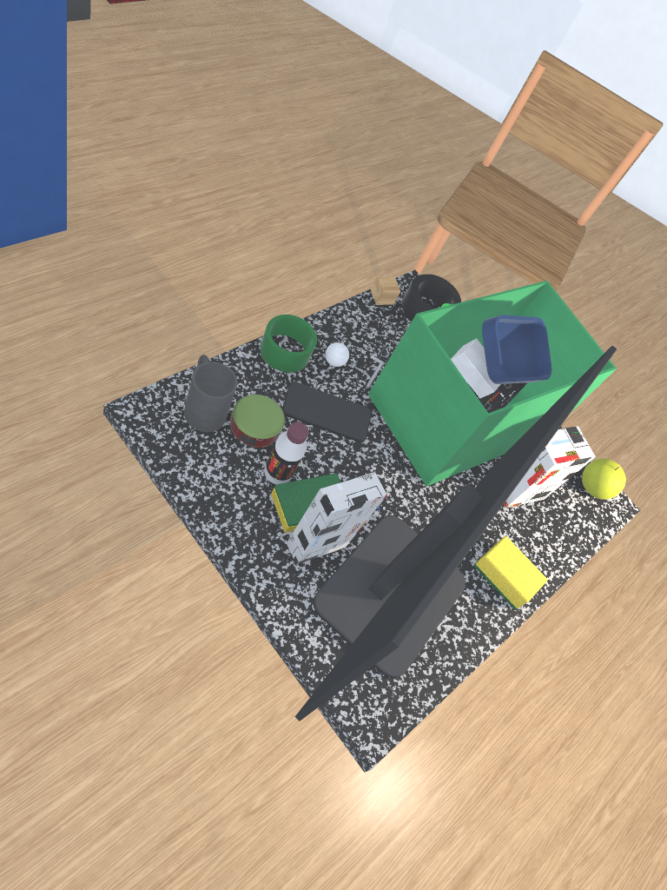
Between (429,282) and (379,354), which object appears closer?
(379,354)

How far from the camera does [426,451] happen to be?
1178 millimetres

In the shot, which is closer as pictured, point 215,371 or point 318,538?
point 318,538

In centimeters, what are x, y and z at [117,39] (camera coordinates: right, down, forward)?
(-88.7, -166.5, 290.9)

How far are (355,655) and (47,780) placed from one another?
1.070 m

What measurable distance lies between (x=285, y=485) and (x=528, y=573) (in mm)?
413

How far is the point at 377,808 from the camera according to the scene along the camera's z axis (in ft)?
5.500

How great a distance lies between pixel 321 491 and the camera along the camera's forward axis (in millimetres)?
926

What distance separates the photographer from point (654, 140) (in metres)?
3.248

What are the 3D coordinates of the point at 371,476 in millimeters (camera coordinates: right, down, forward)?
(51, 43, 962)

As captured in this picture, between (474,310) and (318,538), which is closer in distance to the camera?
(318,538)

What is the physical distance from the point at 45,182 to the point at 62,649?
1.347m

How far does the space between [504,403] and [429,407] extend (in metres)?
0.152

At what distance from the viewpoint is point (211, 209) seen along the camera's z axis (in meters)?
2.560

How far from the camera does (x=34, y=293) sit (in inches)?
84.08

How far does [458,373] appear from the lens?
1.058m

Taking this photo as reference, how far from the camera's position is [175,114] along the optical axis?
277.5 cm
